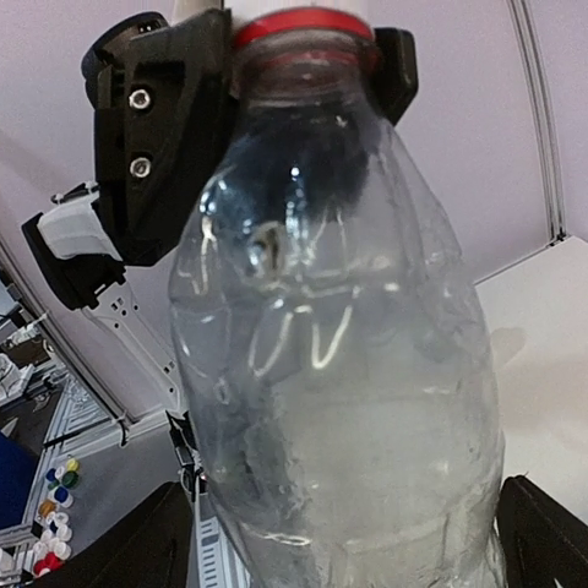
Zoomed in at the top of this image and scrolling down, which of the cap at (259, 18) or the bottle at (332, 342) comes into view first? the cap
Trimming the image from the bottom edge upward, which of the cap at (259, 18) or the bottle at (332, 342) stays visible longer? the cap
